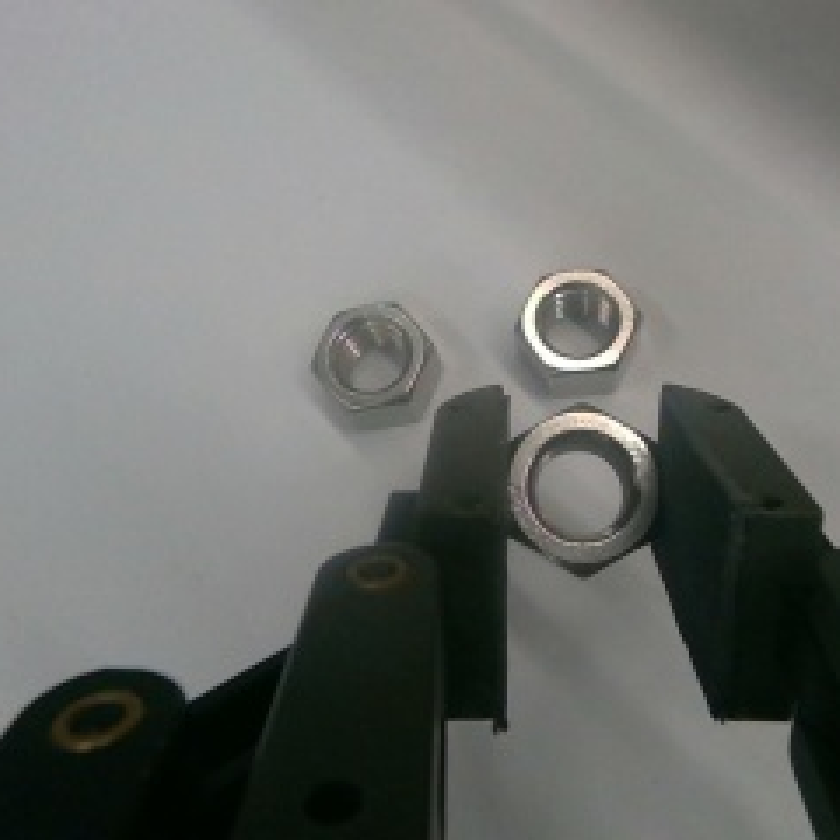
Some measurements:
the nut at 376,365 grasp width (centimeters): 2
